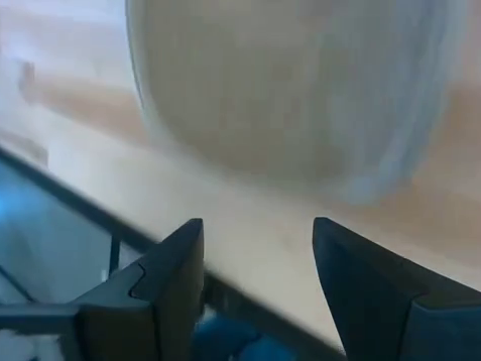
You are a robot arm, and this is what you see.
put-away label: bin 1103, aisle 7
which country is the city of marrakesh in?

morocco

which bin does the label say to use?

it says bin 1103.

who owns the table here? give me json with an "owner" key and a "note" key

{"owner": null, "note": "can't tell who owns it from a photo"}

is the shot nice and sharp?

no, most of it is pretty blurry.

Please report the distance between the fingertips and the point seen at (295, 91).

Approx. 8.6cm.

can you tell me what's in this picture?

it's a blurry view past two dark gripper fingers of a big greyish-beige thing with a pale, rounded edge, on what looks like a light wooden surface.

